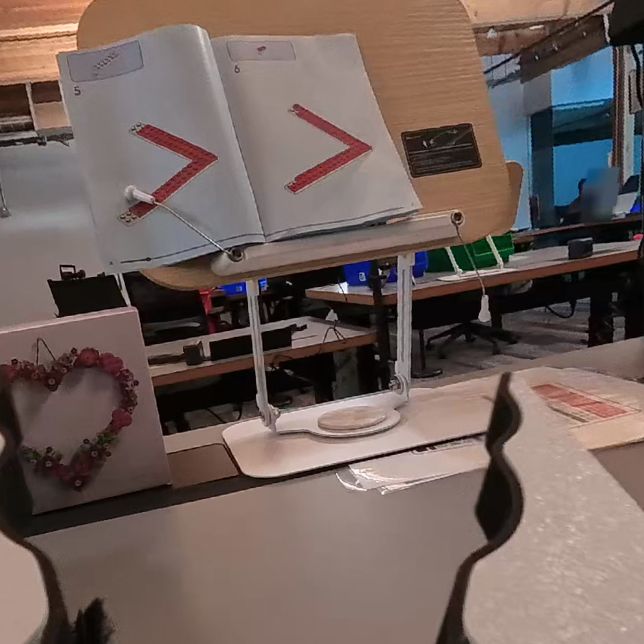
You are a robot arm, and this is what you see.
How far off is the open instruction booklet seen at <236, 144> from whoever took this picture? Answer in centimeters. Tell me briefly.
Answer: In this image, the depth of the open instruction booklet seen at <236, 144> is roughly 46.1cm.
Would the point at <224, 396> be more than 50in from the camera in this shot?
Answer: yes
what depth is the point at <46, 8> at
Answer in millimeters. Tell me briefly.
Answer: The point at <46, 8> appears at a camera distance of 5038mm.
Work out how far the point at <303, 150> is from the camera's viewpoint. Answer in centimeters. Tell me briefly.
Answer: The point at <303, 150> lies at roughly 48.1cm from the camera.
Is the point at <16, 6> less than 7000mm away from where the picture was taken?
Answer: yes
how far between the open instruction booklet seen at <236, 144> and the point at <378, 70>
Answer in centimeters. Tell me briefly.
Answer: The open instruction booklet seen at <236, 144> and the point at <378, 70> are 15.5cm apart.
